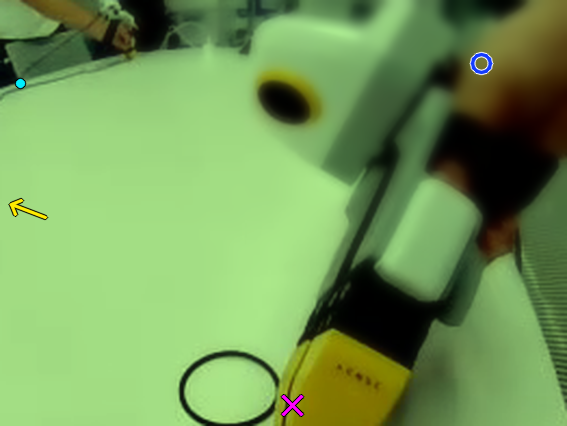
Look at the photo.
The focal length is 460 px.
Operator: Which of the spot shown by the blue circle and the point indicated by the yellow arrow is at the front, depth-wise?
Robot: spot shown by the blue circle
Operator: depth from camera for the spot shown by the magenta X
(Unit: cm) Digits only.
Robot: 11.7
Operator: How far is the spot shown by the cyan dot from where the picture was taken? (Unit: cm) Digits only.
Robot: 117.6
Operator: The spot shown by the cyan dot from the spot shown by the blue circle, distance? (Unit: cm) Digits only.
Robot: 136.7
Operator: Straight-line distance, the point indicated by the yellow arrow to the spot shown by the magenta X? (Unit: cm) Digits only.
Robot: 34.8
